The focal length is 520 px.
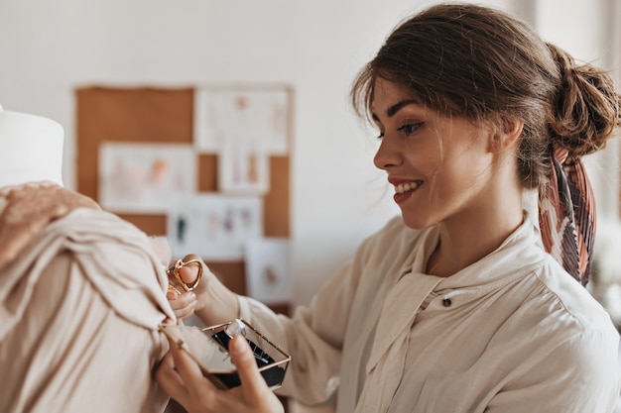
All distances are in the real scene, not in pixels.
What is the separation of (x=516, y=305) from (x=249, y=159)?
1.39 m

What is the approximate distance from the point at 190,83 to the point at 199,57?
105mm

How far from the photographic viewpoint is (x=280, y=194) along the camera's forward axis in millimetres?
2057

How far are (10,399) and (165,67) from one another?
5.57 ft

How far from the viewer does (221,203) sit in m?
2.07

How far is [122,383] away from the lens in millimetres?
549

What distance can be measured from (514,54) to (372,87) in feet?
0.81

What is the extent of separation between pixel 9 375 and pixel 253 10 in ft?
5.76

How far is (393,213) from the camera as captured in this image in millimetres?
1987

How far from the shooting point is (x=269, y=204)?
6.78ft

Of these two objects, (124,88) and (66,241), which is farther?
(124,88)

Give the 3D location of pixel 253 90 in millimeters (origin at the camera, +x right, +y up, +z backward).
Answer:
(-223, 455, -2033)

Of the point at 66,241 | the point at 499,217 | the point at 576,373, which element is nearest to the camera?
the point at 66,241

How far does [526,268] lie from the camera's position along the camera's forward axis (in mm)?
856

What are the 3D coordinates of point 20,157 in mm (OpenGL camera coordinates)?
(-332, 56, -595)

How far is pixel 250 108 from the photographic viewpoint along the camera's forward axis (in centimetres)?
204

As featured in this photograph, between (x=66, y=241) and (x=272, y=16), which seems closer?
(x=66, y=241)

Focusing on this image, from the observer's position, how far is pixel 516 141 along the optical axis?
855 millimetres

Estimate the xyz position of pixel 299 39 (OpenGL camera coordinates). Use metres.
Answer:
(-0.04, 0.65, -2.00)

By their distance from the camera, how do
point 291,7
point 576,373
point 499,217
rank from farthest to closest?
point 291,7, point 499,217, point 576,373

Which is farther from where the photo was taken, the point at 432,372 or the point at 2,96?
the point at 2,96

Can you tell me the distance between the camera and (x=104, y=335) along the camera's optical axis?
53 centimetres

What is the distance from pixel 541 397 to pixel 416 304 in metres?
0.24
